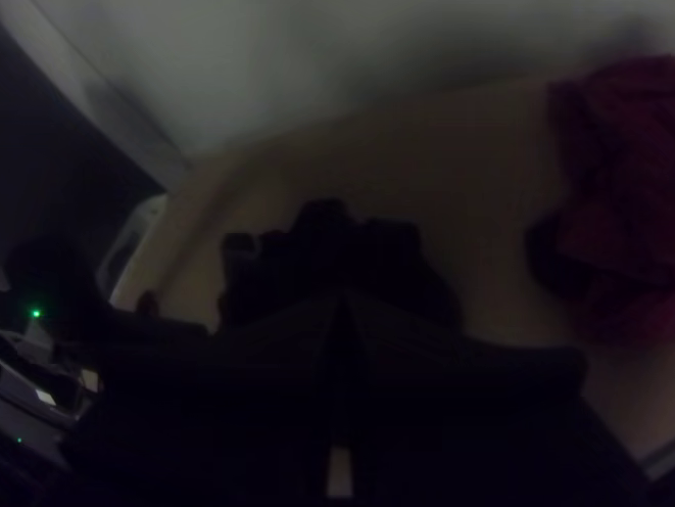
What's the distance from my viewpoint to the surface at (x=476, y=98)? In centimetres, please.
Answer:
39.8 centimetres.
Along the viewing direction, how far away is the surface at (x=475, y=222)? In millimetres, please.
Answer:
313 millimetres.
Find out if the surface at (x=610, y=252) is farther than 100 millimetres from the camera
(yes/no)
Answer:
Yes.
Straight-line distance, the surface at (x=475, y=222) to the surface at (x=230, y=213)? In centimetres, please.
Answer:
45.6 centimetres.
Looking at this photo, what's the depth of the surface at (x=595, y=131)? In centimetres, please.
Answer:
19.8 centimetres.
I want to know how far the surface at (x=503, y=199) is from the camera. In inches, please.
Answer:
12.0 inches.
